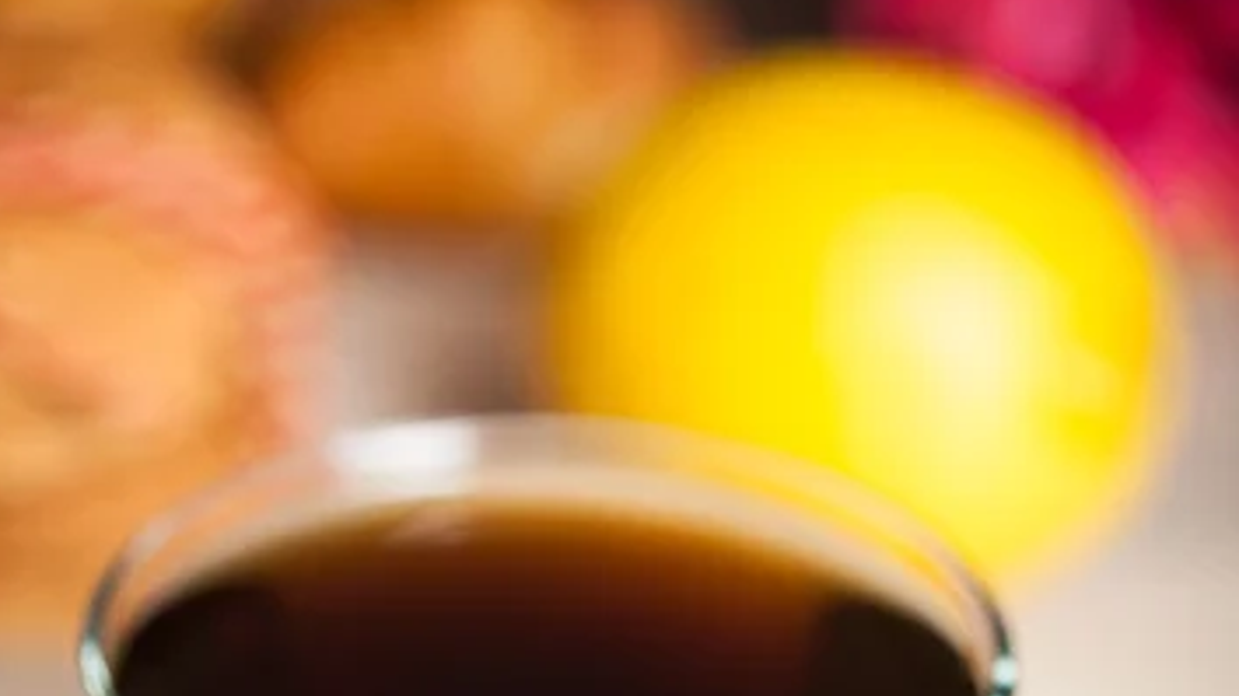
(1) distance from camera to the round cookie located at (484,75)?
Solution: 57.6 cm
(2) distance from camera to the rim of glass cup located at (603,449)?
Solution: 42.2 cm
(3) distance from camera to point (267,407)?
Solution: 50.2 cm
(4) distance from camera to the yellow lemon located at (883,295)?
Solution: 47.4 cm
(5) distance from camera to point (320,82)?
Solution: 58.4 cm
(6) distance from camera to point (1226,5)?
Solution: 56.6 cm
